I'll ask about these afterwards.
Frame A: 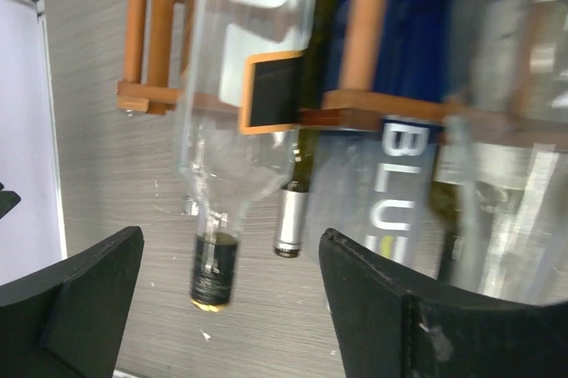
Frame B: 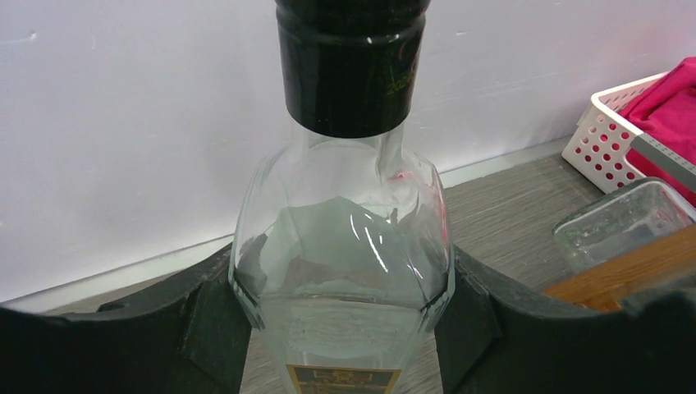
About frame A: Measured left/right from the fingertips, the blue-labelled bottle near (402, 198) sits 0.113 metres to the right.
